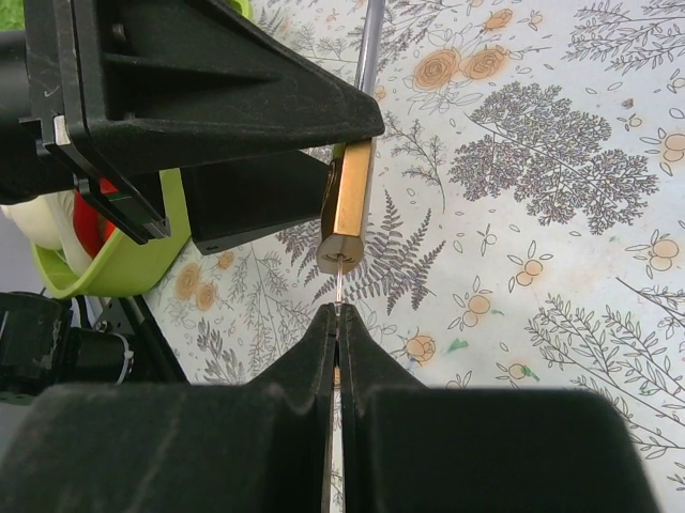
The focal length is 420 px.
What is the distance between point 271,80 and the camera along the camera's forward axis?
0.128 metres

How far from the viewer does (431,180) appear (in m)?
0.298

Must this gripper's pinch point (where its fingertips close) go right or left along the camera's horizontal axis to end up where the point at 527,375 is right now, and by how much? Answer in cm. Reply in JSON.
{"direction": "right", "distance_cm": 9.8}

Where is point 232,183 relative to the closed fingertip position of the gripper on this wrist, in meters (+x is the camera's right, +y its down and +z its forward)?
(-0.049, -0.055, 0.042)

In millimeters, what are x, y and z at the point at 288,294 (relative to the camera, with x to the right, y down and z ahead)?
(-44, 27, 338)

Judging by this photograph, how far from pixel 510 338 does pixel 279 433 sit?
0.217m

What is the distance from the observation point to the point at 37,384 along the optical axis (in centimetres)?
33.8

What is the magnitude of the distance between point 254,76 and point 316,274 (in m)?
0.213

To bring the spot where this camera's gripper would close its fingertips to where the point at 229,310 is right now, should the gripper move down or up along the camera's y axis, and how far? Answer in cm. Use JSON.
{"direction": "down", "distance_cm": 2.5}

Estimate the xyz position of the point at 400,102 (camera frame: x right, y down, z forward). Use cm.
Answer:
(4.7, -13.0, 34.3)

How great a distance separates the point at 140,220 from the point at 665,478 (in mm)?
237

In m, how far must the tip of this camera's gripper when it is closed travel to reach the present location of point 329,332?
0.035

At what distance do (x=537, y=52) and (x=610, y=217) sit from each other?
0.134 m

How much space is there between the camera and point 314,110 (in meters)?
0.129

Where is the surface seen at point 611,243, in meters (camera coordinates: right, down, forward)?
(0.141, -0.009, 0.218)

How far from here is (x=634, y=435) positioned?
0.610 ft

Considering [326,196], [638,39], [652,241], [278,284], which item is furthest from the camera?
[278,284]

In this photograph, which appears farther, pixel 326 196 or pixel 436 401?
pixel 326 196

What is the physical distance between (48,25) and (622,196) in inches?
10.21

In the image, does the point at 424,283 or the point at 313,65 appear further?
the point at 424,283

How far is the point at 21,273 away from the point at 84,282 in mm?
333

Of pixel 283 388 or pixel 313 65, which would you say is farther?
pixel 313 65

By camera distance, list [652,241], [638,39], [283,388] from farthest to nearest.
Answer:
[638,39] > [652,241] > [283,388]

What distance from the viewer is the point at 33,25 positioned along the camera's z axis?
0.405ft

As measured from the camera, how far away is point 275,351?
1.066 ft

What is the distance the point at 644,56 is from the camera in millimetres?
242

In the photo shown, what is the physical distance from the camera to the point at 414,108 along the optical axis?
0.331 meters
